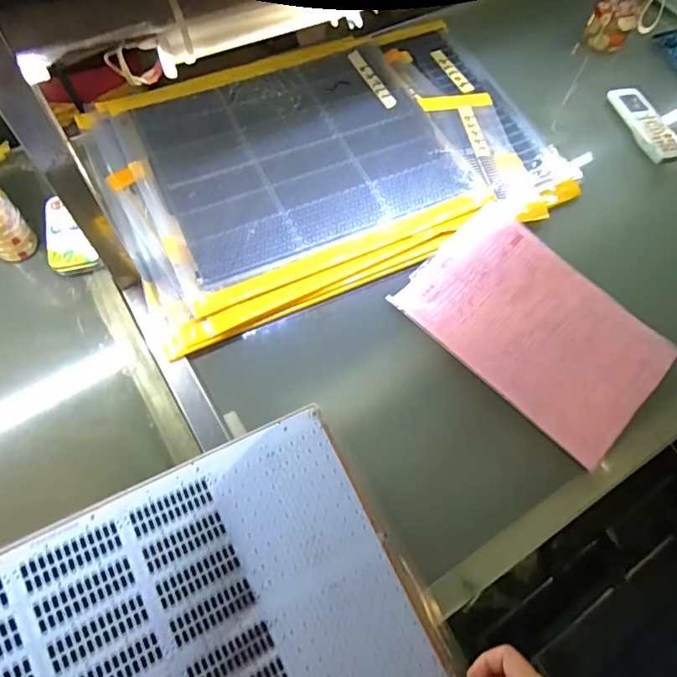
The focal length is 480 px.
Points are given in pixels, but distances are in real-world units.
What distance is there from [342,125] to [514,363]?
0.425m

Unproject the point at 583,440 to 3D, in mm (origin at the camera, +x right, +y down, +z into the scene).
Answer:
(277, 115, 545)

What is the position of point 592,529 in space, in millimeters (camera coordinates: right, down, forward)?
(536, 404, 1018)

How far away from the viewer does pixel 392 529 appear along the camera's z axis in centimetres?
48.8

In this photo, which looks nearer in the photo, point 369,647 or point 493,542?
point 369,647

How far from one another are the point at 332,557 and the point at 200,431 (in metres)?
0.191

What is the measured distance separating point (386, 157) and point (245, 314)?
314 millimetres

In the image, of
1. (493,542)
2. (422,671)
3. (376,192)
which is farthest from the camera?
(376,192)

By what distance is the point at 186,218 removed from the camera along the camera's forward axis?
2.082ft

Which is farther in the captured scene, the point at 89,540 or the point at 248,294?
the point at 248,294

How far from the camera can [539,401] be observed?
0.564m

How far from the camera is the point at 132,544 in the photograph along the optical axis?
1.436ft

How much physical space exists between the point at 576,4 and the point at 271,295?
72.7cm

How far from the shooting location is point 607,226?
0.831 meters

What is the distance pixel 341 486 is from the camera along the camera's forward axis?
0.503 meters

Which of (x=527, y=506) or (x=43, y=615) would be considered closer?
(x=43, y=615)

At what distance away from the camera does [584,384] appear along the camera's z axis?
1.877ft

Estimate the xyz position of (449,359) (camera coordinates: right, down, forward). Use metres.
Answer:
(0.131, 0.024, 0.571)

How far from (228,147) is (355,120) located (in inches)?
7.62

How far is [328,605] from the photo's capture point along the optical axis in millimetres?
460

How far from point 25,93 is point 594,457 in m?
0.632

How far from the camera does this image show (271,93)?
2.419ft

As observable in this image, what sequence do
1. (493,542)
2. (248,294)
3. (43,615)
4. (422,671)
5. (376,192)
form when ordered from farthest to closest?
(376,192)
(248,294)
(493,542)
(422,671)
(43,615)
